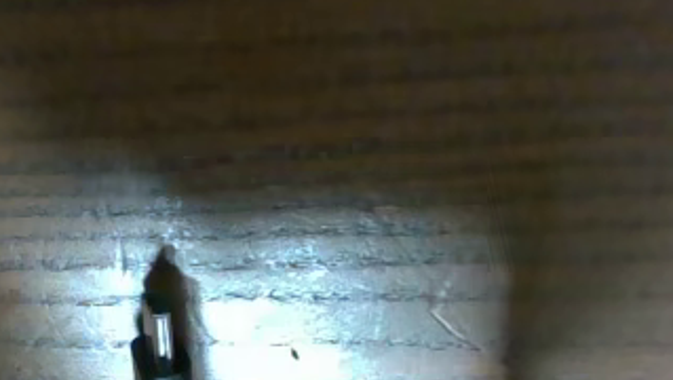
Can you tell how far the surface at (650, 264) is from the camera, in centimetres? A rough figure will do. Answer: 9 centimetres
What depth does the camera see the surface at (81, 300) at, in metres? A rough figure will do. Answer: 0.08 metres
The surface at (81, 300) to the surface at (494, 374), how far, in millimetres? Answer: 57 millimetres
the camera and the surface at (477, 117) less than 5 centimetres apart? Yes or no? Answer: no
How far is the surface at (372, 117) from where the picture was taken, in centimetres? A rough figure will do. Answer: 8 centimetres
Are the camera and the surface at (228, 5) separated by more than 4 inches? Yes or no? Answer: no
